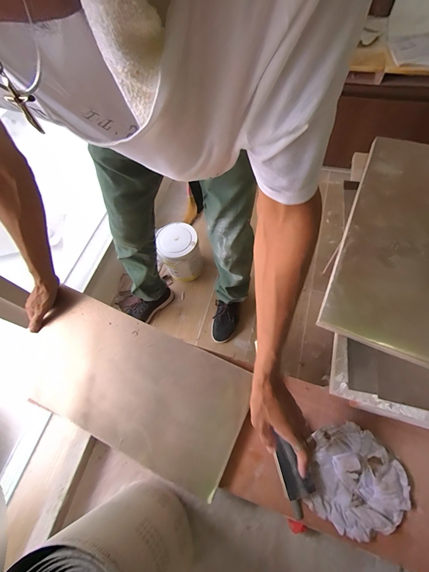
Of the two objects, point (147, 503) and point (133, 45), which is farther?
point (147, 503)

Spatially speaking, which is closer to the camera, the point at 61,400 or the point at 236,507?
the point at 236,507

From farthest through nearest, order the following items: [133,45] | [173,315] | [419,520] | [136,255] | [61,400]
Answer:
[173,315], [136,255], [61,400], [419,520], [133,45]

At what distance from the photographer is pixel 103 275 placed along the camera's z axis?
48.93 inches

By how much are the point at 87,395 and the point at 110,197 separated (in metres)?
0.452

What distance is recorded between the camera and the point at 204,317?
3.592 ft

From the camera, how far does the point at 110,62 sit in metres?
0.141

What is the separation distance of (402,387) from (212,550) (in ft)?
1.574

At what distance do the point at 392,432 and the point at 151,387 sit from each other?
49.7cm

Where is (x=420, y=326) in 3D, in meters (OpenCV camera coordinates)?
(0.359, 0.070, 0.451)

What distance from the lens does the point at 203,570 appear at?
1.642 ft

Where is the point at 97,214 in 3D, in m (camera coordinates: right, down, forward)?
(-0.648, -0.397, 1.442)

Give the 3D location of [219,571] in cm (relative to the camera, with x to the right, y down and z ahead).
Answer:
(1.0, 54.5, 49.4)

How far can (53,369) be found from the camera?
0.704 m

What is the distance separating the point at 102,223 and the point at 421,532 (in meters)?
1.409

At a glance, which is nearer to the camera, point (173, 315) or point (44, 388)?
point (44, 388)

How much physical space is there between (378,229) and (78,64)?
601mm

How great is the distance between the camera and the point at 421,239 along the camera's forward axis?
1.718 feet

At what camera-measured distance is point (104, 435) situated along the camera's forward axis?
0.517 metres

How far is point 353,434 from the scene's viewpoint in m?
0.491

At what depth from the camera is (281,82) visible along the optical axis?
0.169 m

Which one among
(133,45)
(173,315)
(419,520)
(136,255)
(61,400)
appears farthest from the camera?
(173,315)

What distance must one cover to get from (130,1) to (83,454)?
0.725m
